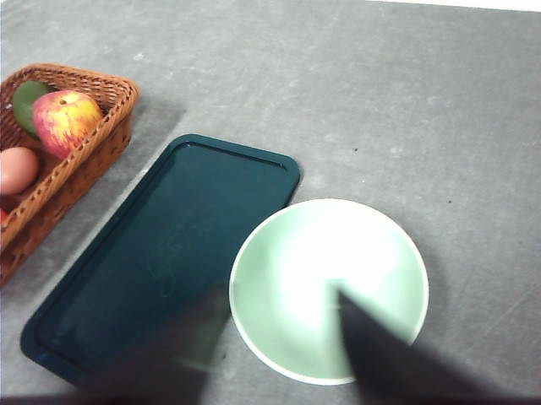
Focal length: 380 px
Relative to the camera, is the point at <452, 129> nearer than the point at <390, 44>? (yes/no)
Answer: yes
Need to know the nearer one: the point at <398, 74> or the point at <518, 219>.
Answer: The point at <518, 219> is in front.
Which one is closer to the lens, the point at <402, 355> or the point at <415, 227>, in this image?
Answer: Should be the point at <402, 355>.
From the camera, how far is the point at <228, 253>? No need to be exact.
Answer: Approximately 35 cm.
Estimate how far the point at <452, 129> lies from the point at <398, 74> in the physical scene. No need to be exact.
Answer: The distance is about 11 cm.
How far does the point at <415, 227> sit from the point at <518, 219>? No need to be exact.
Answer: Estimated: 9 cm.
